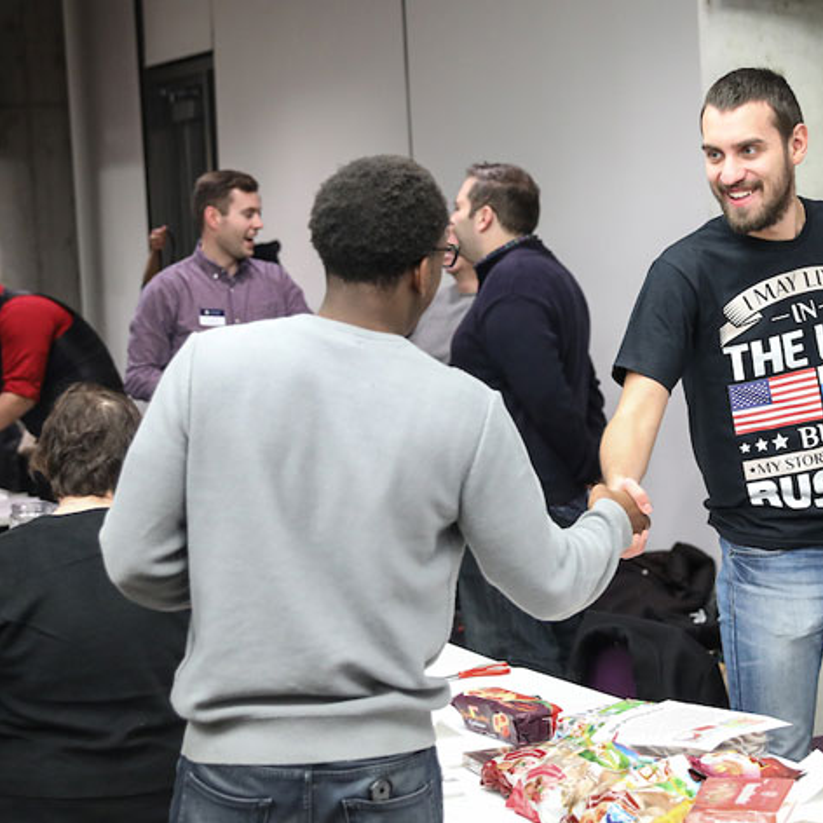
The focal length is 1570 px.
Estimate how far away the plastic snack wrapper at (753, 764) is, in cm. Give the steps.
Opposite edges: (691, 770), (803, 771)
Physical size ≈ 16.3 cm
Apparent size = sqrt((803 - 691)^2 + (771 - 770)^2) = 112 px
Distance = focal length * physical size / apparent size = 1570 * 16.3 / 112 = 228.5 cm
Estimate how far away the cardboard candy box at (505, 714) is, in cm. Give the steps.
Opposite edges: (450, 702), (555, 729)
Physical size ≈ 17.8 cm
Apparent size = sqrt((555 - 450)^2 + (729 - 702)^2) = 108 px
Distance = focal length * physical size / apparent size = 1570 * 17.8 / 108 = 258.8 cm
